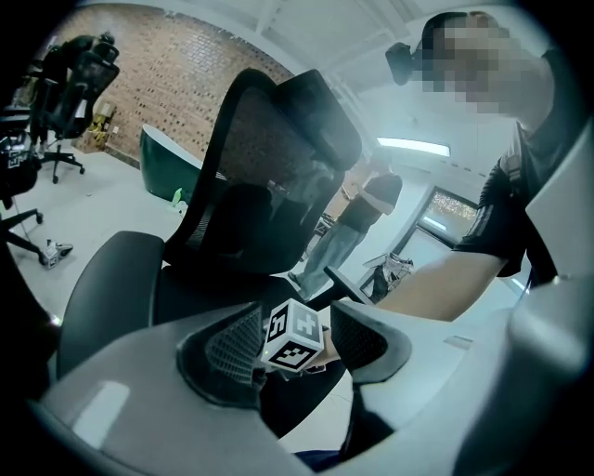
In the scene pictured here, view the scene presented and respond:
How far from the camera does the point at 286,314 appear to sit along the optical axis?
198 millimetres

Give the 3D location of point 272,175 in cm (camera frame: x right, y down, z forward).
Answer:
(-7.1, -17.8, 38.4)

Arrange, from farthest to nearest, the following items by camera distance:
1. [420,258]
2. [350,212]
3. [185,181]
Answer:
[420,258]
[185,181]
[350,212]

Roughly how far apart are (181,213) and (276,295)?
4.924ft

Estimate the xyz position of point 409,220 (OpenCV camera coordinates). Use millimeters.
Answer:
(2042, -286, 2134)

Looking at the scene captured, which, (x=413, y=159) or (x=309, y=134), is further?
(x=413, y=159)

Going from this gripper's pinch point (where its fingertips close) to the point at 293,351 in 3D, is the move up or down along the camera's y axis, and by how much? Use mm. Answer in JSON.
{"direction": "down", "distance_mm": 106}

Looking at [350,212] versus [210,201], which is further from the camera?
[350,212]

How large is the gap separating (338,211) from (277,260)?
2.85 metres

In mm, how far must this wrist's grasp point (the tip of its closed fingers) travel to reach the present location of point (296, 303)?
121

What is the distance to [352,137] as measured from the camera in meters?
0.41

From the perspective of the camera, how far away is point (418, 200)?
6.787 feet

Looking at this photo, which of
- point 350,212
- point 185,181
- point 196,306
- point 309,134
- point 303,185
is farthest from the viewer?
point 185,181

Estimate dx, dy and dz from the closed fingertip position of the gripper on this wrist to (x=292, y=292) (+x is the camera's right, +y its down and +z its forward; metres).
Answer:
(-0.025, 0.185, 0.465)

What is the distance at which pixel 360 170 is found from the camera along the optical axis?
2.87m

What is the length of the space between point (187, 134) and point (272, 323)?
2.48 metres

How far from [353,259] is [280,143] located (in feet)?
8.90

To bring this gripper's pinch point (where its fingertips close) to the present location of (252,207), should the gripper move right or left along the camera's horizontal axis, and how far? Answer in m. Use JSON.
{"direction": "left", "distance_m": 0.135}

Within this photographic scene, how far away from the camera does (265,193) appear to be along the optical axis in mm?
398

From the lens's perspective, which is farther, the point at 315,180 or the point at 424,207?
the point at 424,207

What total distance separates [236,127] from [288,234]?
1.223 feet

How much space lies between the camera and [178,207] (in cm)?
131.6

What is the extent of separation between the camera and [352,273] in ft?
8.52

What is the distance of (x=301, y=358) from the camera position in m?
0.17

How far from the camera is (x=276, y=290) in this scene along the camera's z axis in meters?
0.54

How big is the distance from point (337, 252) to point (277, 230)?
745mm

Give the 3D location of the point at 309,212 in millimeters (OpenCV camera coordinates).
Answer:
(49, -93, 533)
